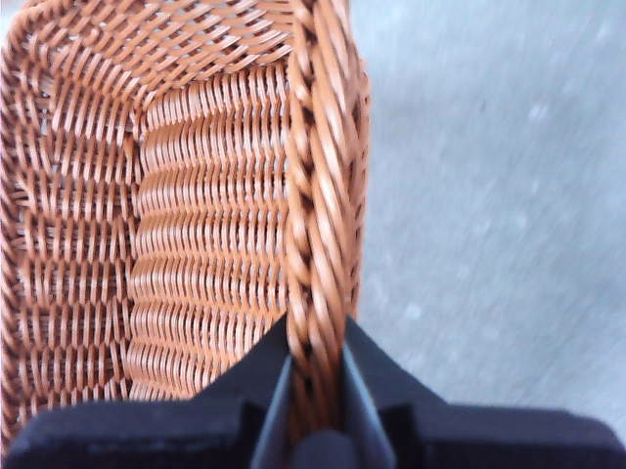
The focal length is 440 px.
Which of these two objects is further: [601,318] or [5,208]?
[601,318]

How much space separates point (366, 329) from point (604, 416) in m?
0.162

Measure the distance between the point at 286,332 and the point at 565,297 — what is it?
26.3 centimetres

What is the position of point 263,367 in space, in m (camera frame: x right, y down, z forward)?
(-0.012, 0.028, 0.093)

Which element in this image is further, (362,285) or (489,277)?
(362,285)

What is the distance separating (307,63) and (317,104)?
0.035ft

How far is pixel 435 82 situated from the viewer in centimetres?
37.7

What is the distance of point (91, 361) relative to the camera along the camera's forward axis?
8.74 inches

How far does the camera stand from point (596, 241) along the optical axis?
30.9 centimetres

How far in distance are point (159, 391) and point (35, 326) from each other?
0.064m

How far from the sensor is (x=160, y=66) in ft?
0.705

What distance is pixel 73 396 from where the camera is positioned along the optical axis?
21.5 centimetres

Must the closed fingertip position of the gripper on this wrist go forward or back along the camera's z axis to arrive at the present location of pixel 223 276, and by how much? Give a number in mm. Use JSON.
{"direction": "forward", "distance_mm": 66}

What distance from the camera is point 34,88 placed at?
0.201m

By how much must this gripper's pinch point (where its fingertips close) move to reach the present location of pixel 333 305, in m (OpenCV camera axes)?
(0.003, -0.010, -0.038)

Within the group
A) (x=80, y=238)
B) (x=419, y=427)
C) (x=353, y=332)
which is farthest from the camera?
(x=80, y=238)

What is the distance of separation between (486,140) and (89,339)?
12.06 inches

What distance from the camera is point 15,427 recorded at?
0.203 m

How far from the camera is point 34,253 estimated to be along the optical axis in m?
0.204

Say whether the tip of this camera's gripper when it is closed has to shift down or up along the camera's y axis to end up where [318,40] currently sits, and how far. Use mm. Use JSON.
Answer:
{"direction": "up", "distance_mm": 70}

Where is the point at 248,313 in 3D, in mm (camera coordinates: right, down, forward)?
(-31, 34, 188)

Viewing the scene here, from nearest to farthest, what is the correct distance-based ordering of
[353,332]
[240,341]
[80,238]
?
[353,332] < [240,341] < [80,238]

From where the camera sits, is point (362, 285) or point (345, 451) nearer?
point (345, 451)

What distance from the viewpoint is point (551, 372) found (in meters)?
0.295

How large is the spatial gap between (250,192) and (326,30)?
4.19 inches

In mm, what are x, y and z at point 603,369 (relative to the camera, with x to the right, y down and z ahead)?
(184, 89, 287)

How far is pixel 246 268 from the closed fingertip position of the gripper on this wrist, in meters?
0.067
